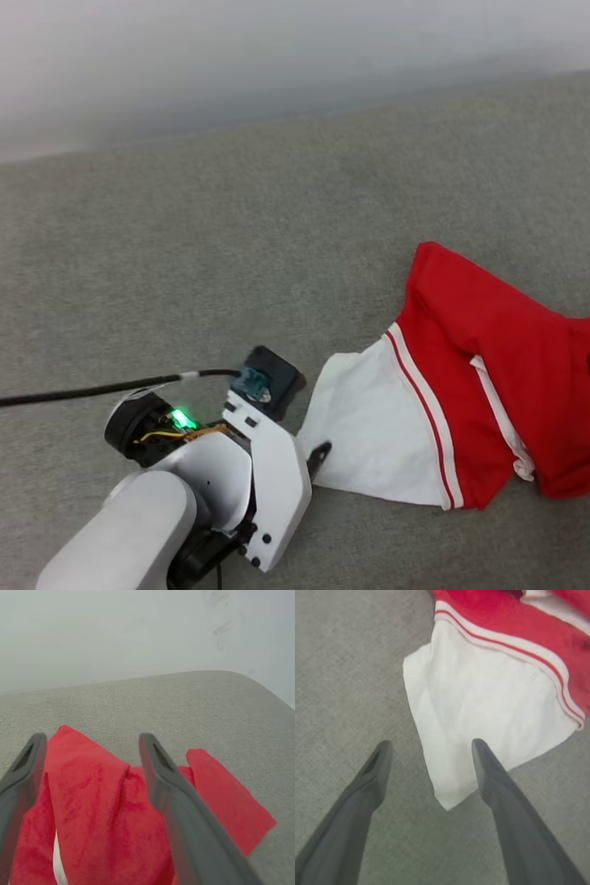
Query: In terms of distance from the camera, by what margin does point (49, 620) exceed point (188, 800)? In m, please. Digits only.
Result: 0.445
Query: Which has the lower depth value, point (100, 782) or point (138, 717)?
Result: point (100, 782)
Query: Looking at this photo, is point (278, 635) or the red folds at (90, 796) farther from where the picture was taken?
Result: point (278, 635)
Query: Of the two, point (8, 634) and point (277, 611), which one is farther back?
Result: point (277, 611)
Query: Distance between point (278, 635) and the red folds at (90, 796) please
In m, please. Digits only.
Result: 0.708
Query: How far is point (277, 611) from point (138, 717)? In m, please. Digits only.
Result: 0.528
